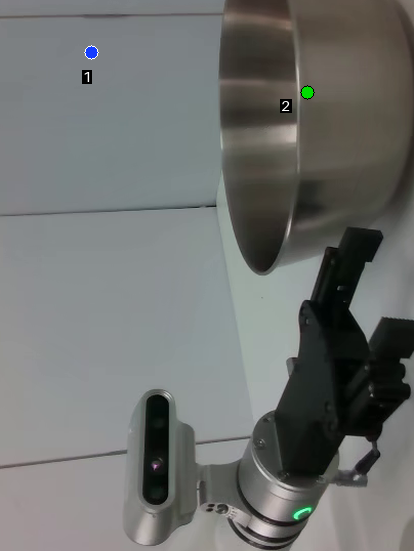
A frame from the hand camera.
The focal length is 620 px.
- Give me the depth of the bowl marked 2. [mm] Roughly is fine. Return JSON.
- {"value_mm": 336}
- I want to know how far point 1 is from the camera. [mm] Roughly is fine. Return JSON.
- {"value_mm": 766}
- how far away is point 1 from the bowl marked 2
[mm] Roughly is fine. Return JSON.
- {"value_mm": 505}
